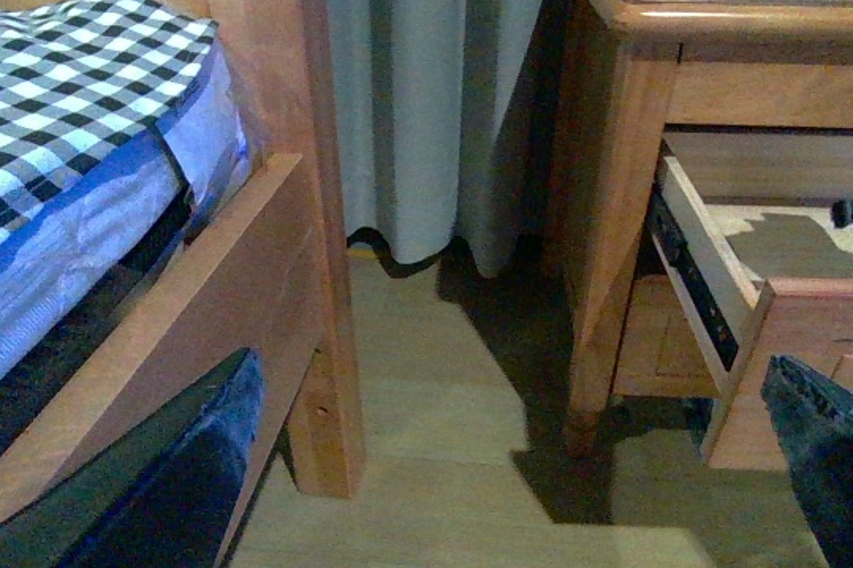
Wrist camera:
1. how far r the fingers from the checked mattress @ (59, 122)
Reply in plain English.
Straight-line range from the fingertips to the checked mattress @ (59, 122): 0.251m.
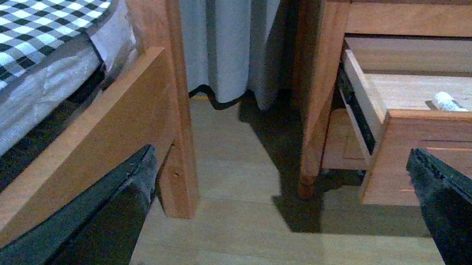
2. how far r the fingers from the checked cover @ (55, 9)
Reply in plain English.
Straight-line range from the fingertips to the checked cover @ (55, 9): 0.301m.
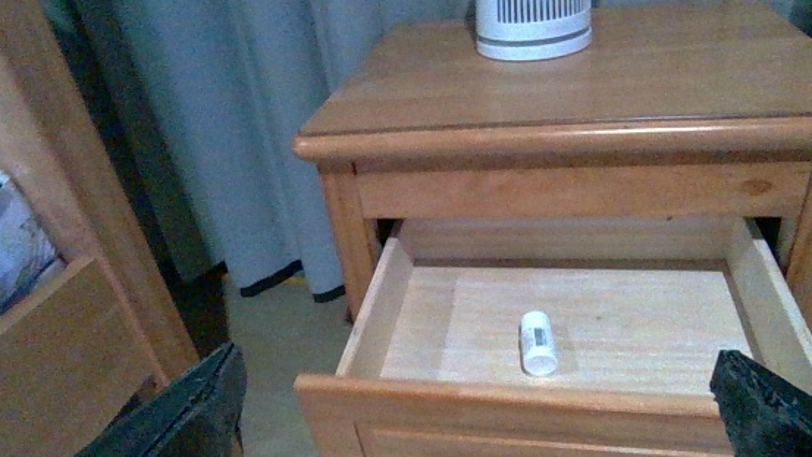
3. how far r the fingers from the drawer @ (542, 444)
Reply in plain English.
Straight-line range from the fingertips to the drawer @ (542, 444): 0.312m.
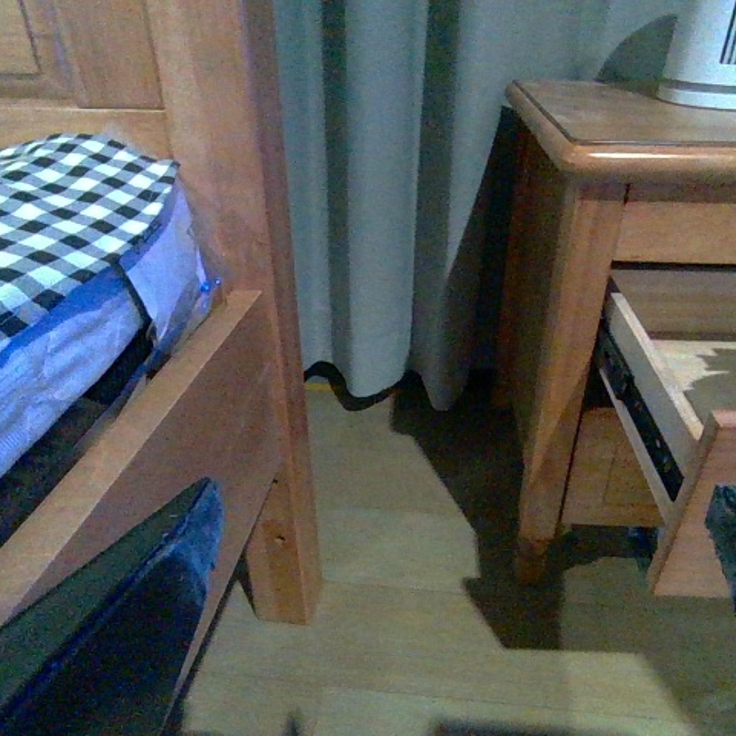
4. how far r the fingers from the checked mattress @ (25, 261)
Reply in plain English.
Straight-line range from the fingertips to the checked mattress @ (25, 261): 0.248m.
